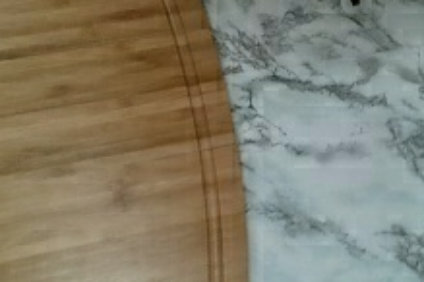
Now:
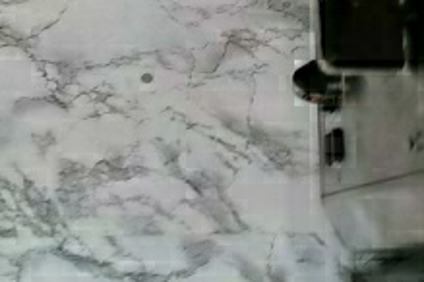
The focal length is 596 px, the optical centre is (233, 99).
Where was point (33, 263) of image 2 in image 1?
[258, 88]
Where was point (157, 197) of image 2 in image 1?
[332, 32]
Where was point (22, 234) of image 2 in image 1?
[246, 69]
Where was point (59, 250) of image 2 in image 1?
[273, 76]
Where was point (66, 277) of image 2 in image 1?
[283, 93]
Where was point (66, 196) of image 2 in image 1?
[270, 39]
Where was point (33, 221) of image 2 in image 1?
[251, 59]
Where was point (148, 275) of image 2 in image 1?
[337, 85]
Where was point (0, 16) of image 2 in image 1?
out of view
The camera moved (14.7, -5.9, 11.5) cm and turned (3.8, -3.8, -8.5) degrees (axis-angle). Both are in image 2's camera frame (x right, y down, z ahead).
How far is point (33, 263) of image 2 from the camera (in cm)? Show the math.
In image 1: (258, 88)
Lens distortion: small
Corrected for the turn = (258, 88) rotated by (-3.8, 3.8, 8.5) degrees = (296, 134)
Disparity in x = 296 - 33 = 263 px
Pixels from centre = 296 - 233 = 63 px
Depth = (focal length × move right - pixels from centre × move ahead) / disparity = (596 × 14.7 - 63 × 11.5) / 263 = (8761.2 - 724.5) / 263 = 8036.7 / 263 = 30.6 cm
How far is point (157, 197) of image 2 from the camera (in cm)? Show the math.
In image 1: (332, 32)
Lens distortion: small
Corrected for the turn = (332, 32) rotated by (-3.8, 3.8, 8.5) degrees = (378, 89)
Disparity in x = 378 - 157 = 221 px
Pixels from centre = 378 - 233 = 145 px
Depth = (focal length × move right - pixels from centre × move ahead) / disparity = (596 × 14.7 - 145 × 11.5) / 221 = (8761.2 - 1667.5) / 221 = 7093.7 / 221 = 32.1 cm
